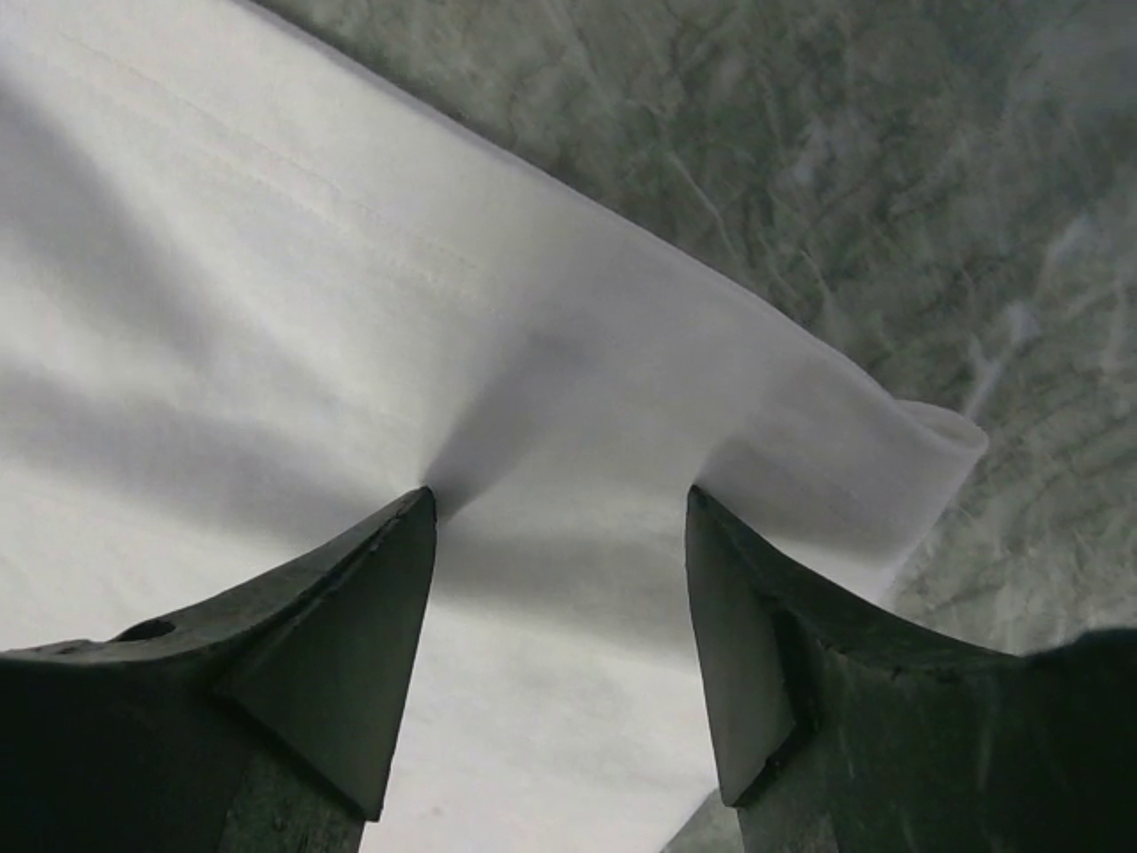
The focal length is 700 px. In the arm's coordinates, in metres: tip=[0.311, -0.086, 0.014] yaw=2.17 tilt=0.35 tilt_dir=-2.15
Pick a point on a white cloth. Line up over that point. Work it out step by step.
White cloth: pixel (294, 302)
Where the gripper would land: (558, 507)
Error right in the image ≈ -0.051 m
Error up in the image ≈ 0.044 m
Image right, in the arm's axes = (cos(yaw), sin(yaw)) = (cos(2.17), sin(2.17)) = (-0.564, 0.826)
Image up, in the arm's axes = (-sin(yaw), cos(yaw)) = (-0.826, -0.564)
Move = error right × image right + error up × image up = -0.051 × (-0.564, 0.826) + 0.044 × (-0.826, -0.564) = (-0.008, -0.067) m
Goal = tip + move = (0.311, -0.086) + (-0.008, -0.067) = (0.303, -0.153) m
Length of the move = √((-0.008)² + (-0.067)²) = 0.067 m
Lined up to begin with (within 0.02 m)? 0.067 ≥ 0.02, so no
